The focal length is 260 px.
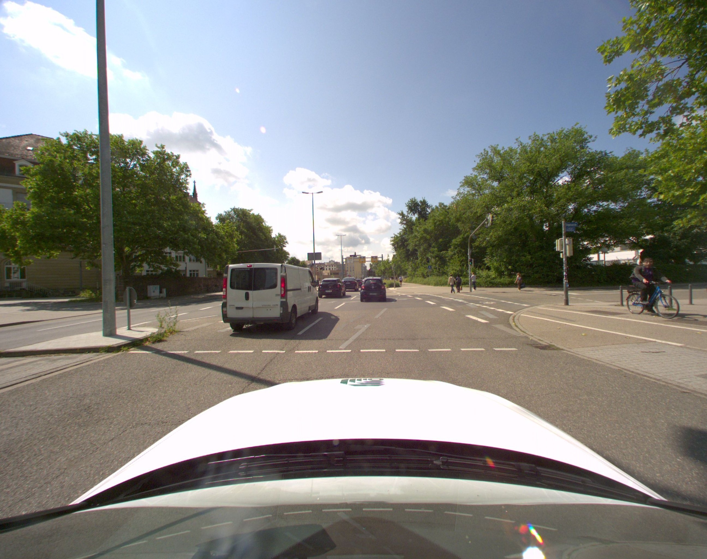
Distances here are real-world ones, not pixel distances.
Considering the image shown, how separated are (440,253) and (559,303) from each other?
24640 mm

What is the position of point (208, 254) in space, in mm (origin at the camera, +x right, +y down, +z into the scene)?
(-15610, -2391, 27565)

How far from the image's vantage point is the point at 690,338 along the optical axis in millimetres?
5597

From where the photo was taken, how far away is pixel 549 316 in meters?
9.27

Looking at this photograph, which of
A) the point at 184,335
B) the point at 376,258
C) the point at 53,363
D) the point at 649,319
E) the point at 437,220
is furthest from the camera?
the point at 376,258

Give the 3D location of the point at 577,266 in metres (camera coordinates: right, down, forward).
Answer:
(22.40, -1.19, 27.00)

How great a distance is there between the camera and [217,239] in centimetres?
2992

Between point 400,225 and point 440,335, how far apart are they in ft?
179

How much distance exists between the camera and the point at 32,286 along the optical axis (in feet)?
105

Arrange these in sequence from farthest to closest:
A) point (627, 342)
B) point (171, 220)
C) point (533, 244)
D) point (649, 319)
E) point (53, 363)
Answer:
point (533, 244) → point (171, 220) → point (649, 319) → point (627, 342) → point (53, 363)

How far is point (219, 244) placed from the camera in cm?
2874

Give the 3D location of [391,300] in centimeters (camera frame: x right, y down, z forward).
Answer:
(209, 143, 1691)

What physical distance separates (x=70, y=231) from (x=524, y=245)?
1710 inches

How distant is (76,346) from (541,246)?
114ft

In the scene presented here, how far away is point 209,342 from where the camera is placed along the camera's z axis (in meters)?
6.27

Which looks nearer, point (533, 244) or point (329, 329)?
point (329, 329)

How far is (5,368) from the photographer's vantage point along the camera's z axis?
4.70 m

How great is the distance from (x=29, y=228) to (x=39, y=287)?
19.8m

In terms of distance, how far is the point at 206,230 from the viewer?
2987 centimetres

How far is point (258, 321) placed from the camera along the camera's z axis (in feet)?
22.1

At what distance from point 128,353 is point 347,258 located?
2602 inches

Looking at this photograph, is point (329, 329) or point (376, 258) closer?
point (329, 329)
